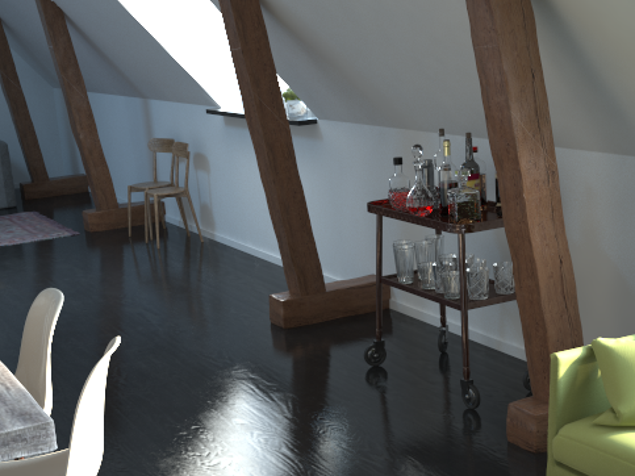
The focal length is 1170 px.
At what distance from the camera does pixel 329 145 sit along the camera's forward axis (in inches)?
256

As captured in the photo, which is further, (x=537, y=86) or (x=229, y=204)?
(x=229, y=204)

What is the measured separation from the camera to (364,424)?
4447mm

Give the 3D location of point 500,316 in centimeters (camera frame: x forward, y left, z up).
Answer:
(522, -82, -35)

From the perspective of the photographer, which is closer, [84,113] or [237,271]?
[237,271]

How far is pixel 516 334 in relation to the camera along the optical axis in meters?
5.13

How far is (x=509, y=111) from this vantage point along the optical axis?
3773 mm

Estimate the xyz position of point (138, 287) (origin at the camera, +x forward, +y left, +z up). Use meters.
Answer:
(7.06, 1.08, -0.30)

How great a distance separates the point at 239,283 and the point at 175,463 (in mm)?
2819

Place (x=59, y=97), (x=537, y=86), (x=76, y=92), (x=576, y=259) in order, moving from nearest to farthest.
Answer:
(x=537, y=86)
(x=576, y=259)
(x=76, y=92)
(x=59, y=97)

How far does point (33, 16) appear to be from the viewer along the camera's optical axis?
31.7 feet

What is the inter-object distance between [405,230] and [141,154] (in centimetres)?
424

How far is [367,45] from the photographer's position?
5.19 m

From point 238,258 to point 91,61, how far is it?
9.02 feet

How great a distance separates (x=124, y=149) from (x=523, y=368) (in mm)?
5815

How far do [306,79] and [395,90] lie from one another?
34.2 inches

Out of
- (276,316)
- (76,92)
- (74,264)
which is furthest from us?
(76,92)

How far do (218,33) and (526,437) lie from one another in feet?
14.6

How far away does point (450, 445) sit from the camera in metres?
4.17

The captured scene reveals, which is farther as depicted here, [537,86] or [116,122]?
[116,122]

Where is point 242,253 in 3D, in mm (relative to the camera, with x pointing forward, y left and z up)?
(7835, 502, -104)

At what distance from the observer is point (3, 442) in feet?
7.73

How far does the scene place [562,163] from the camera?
4664mm
